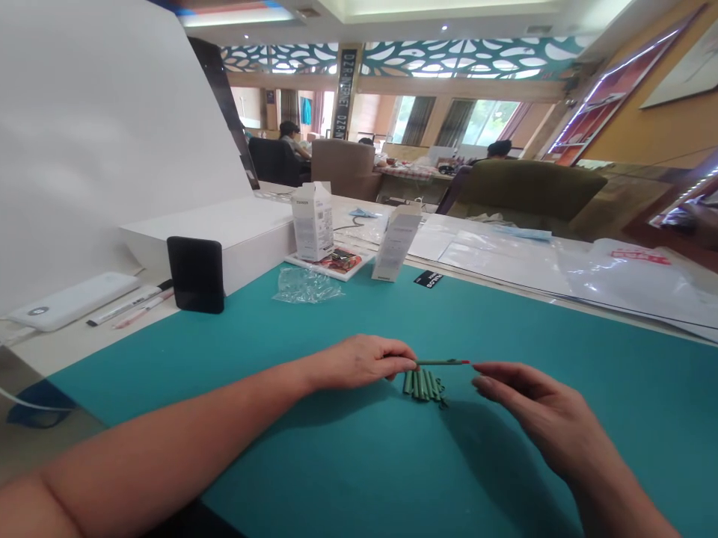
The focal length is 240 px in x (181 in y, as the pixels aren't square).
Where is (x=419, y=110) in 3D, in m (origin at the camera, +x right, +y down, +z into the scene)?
(1.422, -5.016, 5.749)

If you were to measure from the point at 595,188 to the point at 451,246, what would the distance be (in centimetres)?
141.3

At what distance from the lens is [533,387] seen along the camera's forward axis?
0.812ft

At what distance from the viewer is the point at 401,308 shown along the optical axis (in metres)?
0.488

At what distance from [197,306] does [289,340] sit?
0.179m

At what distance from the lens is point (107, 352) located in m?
0.290

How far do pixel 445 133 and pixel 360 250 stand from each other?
7.542 metres

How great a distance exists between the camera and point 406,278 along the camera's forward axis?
0.586 meters

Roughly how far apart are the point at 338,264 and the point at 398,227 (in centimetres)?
20.2

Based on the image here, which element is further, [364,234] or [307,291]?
[364,234]

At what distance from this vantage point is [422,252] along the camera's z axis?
75.1 cm

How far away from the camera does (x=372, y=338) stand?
0.896 ft

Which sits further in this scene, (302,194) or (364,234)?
(364,234)

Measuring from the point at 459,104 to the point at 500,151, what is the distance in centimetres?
392.5

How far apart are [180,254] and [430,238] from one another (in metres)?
0.755

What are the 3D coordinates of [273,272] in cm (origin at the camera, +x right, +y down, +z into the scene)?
(-19.4, 1.2, 52.2)

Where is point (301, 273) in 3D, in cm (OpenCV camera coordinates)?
(-12.7, 1.4, 51.3)

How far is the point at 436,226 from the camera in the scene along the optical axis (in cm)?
101.3

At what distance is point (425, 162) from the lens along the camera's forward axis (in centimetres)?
376.0

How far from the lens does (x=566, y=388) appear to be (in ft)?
0.772
